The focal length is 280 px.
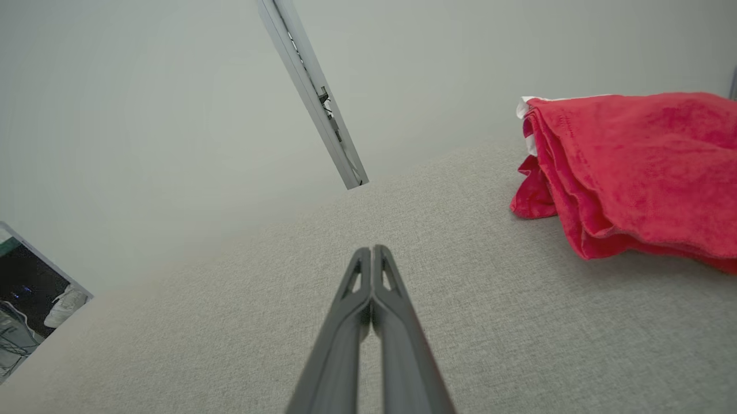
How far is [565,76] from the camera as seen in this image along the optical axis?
2.133 ft

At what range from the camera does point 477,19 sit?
594 mm

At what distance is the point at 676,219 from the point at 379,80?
2.064 ft

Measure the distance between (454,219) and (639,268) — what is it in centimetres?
14.6

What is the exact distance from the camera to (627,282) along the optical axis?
178 mm

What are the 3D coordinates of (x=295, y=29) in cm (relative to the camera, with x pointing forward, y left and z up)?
(60.3, 15.5, 43.0)

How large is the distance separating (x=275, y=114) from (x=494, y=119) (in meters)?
0.540

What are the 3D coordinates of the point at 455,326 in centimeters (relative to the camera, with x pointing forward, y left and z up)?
(19.7, -6.0, -6.7)

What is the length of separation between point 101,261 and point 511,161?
119.3cm

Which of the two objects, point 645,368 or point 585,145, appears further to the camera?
point 585,145

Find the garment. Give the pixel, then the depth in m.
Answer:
(633,172), 0.170 m

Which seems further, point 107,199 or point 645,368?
point 107,199

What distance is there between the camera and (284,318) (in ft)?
0.869

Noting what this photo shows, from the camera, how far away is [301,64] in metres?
0.640

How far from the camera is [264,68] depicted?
63.2cm

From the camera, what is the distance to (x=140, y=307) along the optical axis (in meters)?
0.411

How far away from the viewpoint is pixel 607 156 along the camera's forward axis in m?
0.179

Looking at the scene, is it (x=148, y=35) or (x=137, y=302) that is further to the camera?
(x=148, y=35)
